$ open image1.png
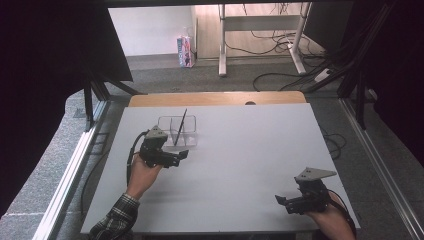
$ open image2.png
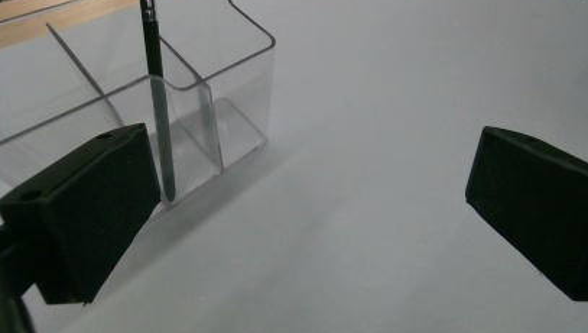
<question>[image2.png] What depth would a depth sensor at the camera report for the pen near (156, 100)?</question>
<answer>5.0 in.</answer>
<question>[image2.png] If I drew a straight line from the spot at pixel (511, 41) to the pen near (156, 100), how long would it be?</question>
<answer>14.5 in.</answer>
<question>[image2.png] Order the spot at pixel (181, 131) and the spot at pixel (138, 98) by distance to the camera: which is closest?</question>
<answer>The spot at pixel (138, 98).</answer>
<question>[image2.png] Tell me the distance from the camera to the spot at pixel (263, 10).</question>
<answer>12.4 in.</answer>
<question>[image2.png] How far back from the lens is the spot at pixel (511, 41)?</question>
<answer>13.0 in.</answer>
